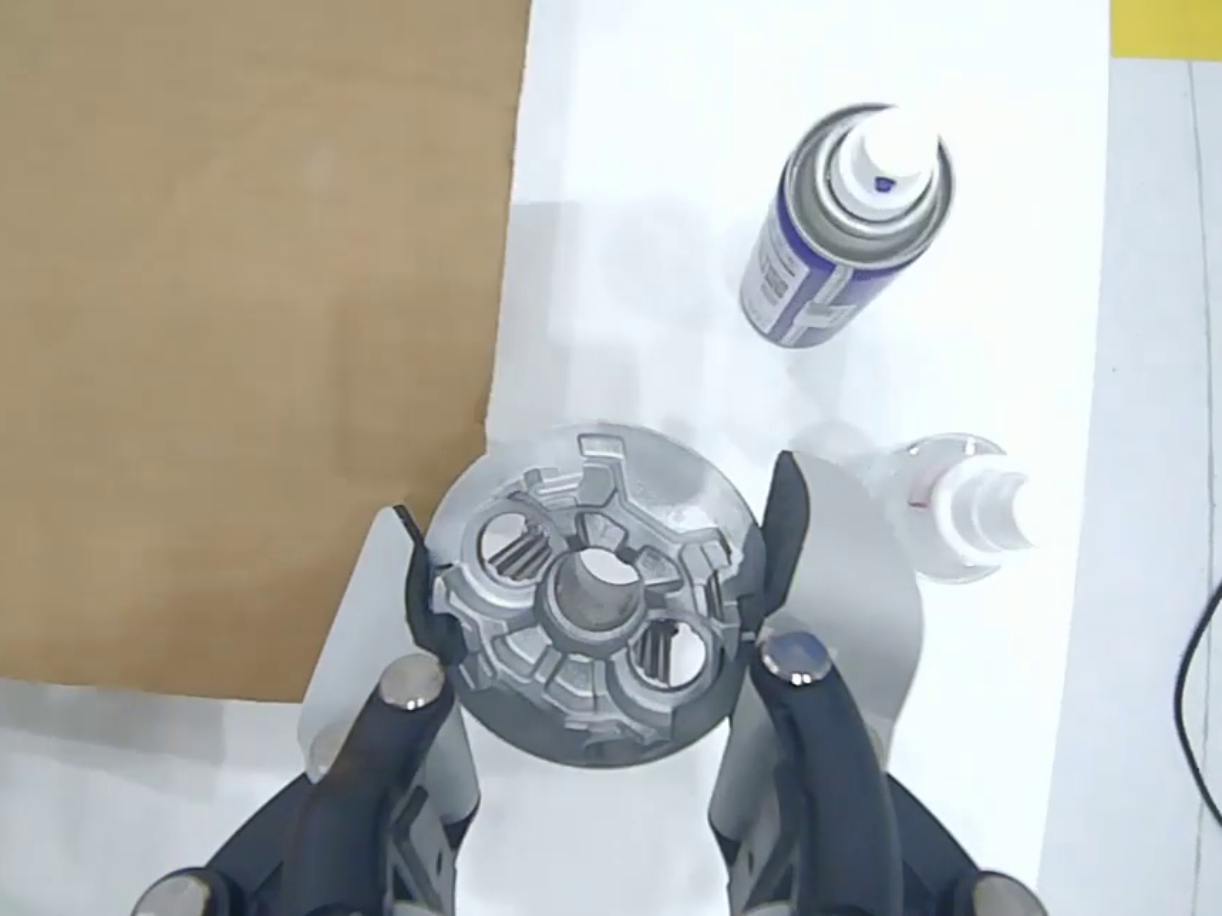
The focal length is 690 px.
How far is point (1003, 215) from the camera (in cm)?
25.7
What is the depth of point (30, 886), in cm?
29.3
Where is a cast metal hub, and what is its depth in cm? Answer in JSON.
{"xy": [586, 639], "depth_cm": 11.1}
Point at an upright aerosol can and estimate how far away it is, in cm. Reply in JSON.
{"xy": [849, 226], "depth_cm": 16.7}
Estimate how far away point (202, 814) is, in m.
0.286
